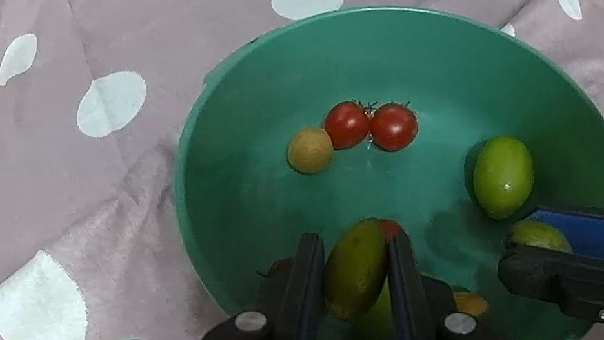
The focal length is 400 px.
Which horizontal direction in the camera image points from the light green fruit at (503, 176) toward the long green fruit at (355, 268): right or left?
left
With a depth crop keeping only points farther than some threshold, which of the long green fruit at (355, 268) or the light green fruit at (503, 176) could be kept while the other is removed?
the light green fruit
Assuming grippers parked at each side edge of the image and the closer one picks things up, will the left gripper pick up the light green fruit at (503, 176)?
no
